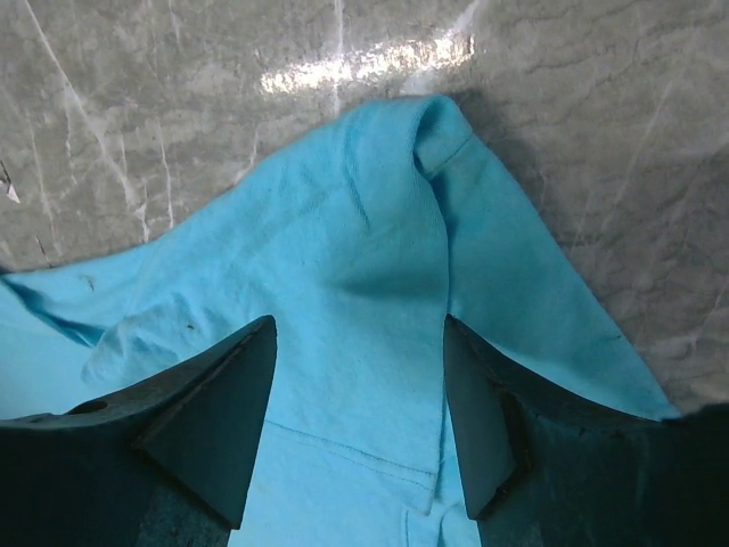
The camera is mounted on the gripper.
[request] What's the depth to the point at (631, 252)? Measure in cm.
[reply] about 12.3 cm
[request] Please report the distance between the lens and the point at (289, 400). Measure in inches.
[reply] about 8.0 in
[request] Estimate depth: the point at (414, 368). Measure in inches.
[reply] about 6.7 in
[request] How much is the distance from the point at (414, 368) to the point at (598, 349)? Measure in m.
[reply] about 0.064 m
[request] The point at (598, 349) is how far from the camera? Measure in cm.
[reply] about 13.6 cm
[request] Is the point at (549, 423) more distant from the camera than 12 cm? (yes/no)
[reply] no
